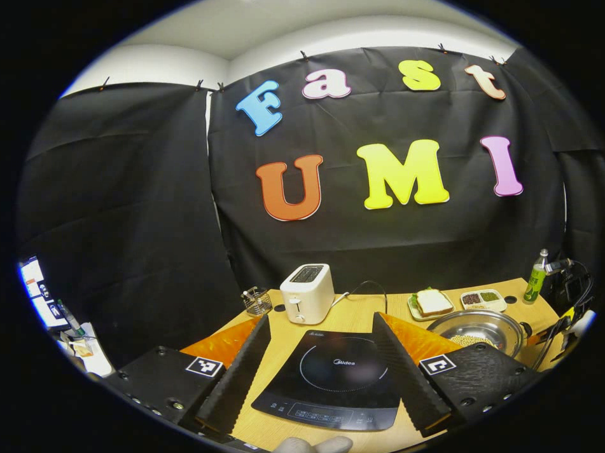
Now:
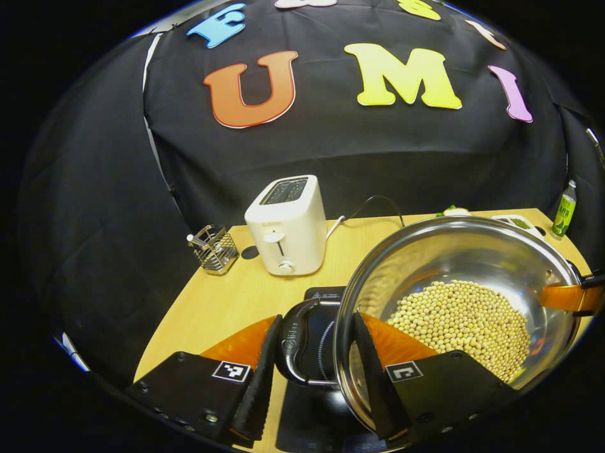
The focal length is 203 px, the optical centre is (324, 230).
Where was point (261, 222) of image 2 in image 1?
[288, 291]
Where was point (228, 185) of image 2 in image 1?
[271, 260]
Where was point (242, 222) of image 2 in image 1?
[277, 288]
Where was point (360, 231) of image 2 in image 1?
[355, 303]
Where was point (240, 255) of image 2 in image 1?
[273, 308]
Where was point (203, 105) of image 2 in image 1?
[256, 194]
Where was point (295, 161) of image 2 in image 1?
[319, 250]
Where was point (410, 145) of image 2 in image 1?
[402, 239]
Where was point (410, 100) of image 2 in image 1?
[405, 201]
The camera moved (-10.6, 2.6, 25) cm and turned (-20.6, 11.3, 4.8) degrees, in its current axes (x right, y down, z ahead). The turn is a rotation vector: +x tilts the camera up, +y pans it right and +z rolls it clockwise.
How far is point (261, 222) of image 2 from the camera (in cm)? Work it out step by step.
Match in image 1: (288, 291)
Lens distortion: too large to triangulate
Depth by eye ≈ 31.6 cm
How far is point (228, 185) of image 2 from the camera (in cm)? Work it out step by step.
Match in image 1: (271, 260)
Lens distortion: too large to triangulate
Depth by eye ≈ 58.4 cm
